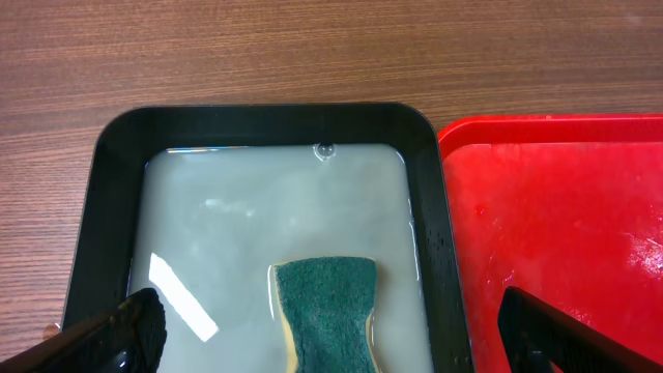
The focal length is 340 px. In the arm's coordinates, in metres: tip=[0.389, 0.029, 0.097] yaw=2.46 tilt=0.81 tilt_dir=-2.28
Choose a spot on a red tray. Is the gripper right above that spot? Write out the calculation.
Red tray: pixel (553, 176)
Spot straight below the gripper: (325, 308)
Error right in the picture ≈ 0.155 m
Error up in the picture ≈ 0.086 m
Picture right, in the arm's axes = (cos(yaw), sin(yaw)) = (cos(2.46), sin(2.46)) = (-0.777, 0.630)
Picture up, in the arm's axes = (-sin(yaw), cos(yaw)) = (-0.630, -0.777)
Move = error right · picture right + error up · picture up = 0.155 · (-0.777, 0.630) + 0.086 · (-0.630, -0.777) = (-0.175, 0.031) m
Goal = tip + move = (0.389, 0.029) + (-0.175, 0.031) = (0.214, 0.060) m
Length of the move = √((-0.175)² + 0.031²) = 0.178 m
Lined up (within 0.02 m)? 0.178 ≥ 0.02, so no
